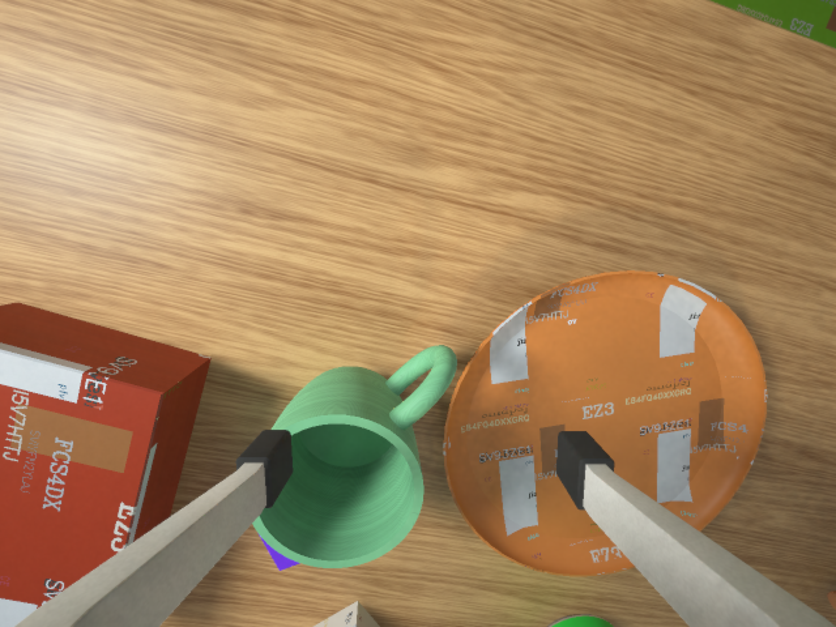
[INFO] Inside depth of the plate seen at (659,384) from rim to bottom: 1.3 centimetres
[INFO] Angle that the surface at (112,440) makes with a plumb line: 90 degrees
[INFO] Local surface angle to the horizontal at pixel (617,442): 0 degrees
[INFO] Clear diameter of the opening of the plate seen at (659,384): 18.6 centimetres
